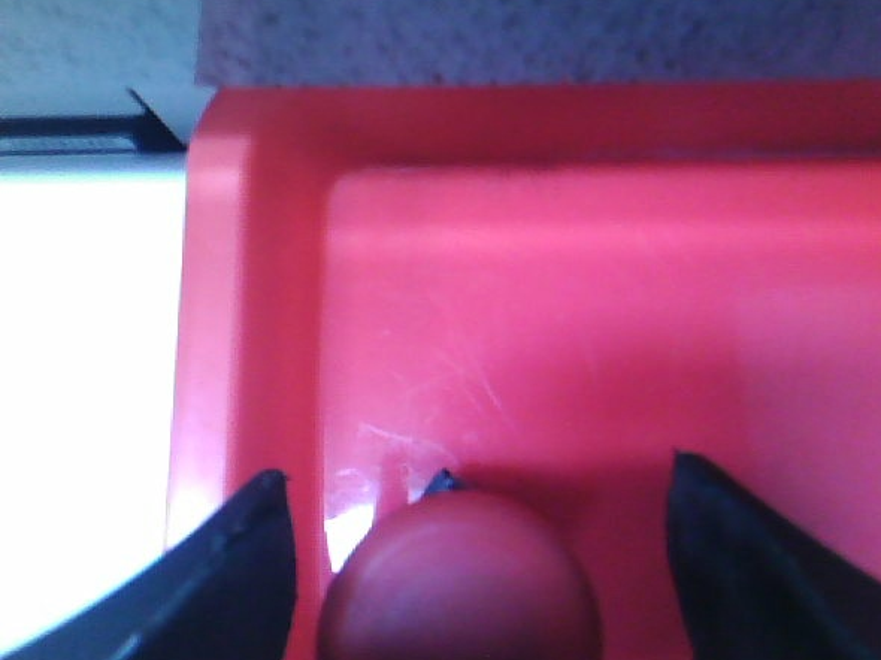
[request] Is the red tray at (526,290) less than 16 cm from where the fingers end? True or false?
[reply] True
